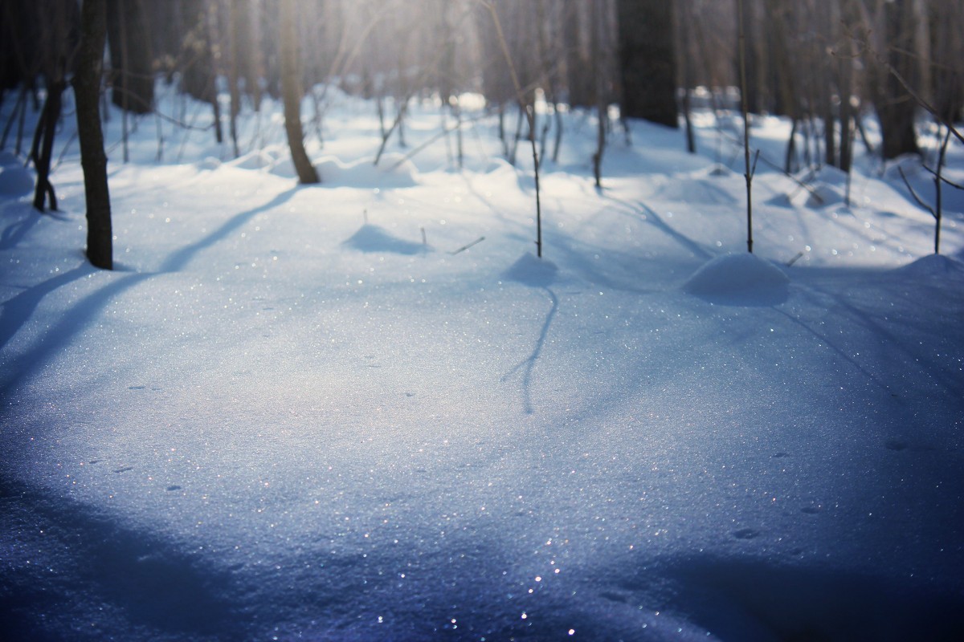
Please report the distance between the lens and the point at (483, 393). 3.71m
Between the point at (582, 502) and the snow bank at (738, 280), how far is it? 1.93m
the point at (480, 520) or the snow bank at (738, 280) nearer to camera The point at (480, 520)
Estimate the distance between the camera and the point at (765, 535). 3.08m
What's the length of the vector from the point at (765, 535) to the point at (483, 393)? 1.14m
The point at (582, 502) is how far from the camera? 3.17m
